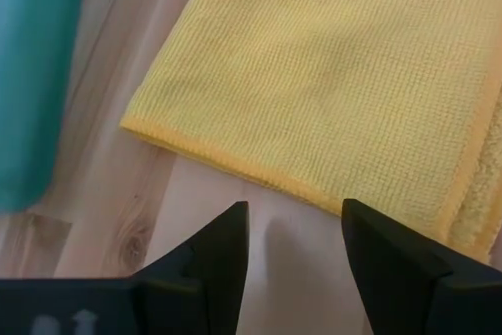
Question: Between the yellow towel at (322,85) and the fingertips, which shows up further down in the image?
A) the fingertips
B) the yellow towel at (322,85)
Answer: A

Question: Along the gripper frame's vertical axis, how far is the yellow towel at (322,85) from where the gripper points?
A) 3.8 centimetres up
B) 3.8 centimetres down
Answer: A

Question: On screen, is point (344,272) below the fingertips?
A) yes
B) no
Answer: A

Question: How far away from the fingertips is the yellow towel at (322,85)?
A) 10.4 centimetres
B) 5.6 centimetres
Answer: B

